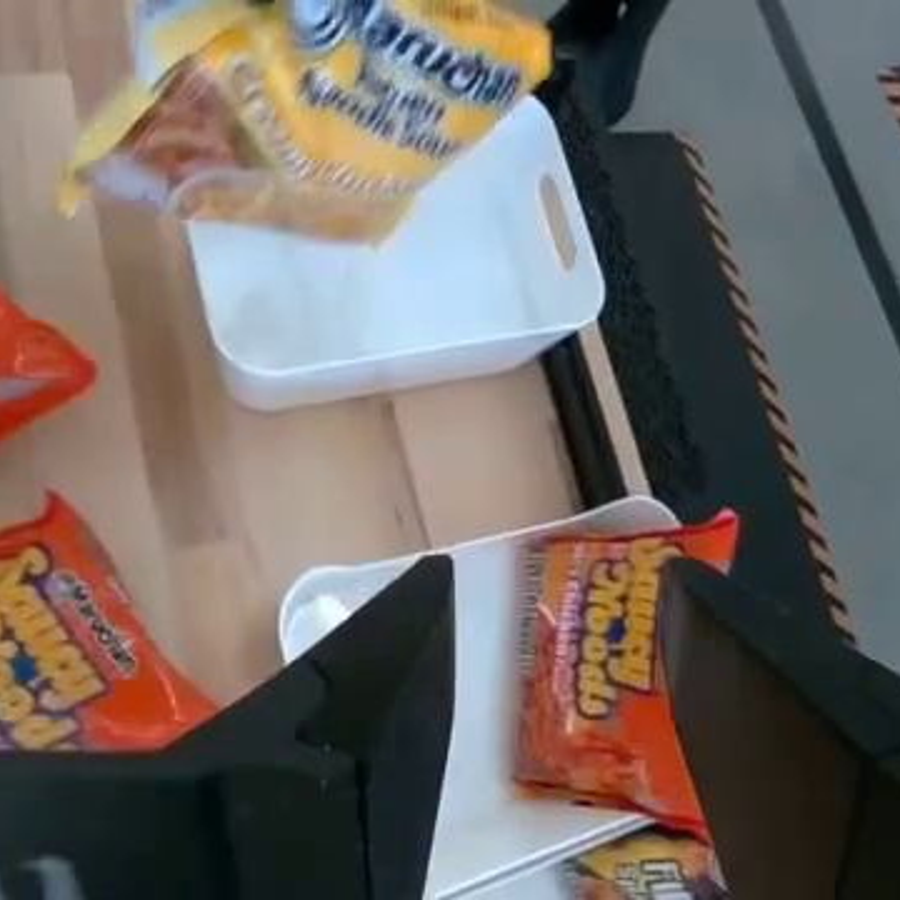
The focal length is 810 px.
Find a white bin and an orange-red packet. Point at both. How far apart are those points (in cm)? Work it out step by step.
White bin: at (343, 321), depth ≈ 44.9 cm
Orange-red packet: at (16, 666), depth ≈ 31.1 cm
Difference across the image ≈ 18.9 cm
Depth difference = 44.9 − 31.1 = 13.8 cm
Straight-line distance = √(difference across the image² + depth difference²) = √(18.9² + 13.8²) = 23.4 cm
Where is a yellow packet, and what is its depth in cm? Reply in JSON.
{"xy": [321, 98], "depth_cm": 21.2}
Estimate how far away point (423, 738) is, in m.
0.08
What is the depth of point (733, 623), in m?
0.08
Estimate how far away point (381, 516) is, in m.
0.43
